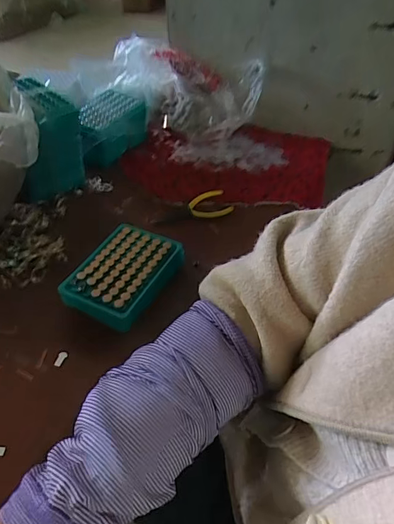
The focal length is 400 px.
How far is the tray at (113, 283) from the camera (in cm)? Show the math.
Edge pixels: (155, 233), (88, 314)
Real span across the line of sight: about 13.1 cm
Apparent span = sqrt((155 - 88)^2 + (314 - 233)^2) = 105 px
Distance from the camera = focal length * real span / apparent span = 400 * 13.1 / 105 = 49.9 cm
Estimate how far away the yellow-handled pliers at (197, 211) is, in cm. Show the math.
Edge pixels: (153, 221), (234, 207)
Real span across the line of sight: about 12.5 cm
Apparent span = sqrt((234 - 153)^2 + (221 - 207)^2) = 82 px
Distance from the camera = focal length * real span / apparent span = 400 * 12.5 / 82 = 61.0 cm
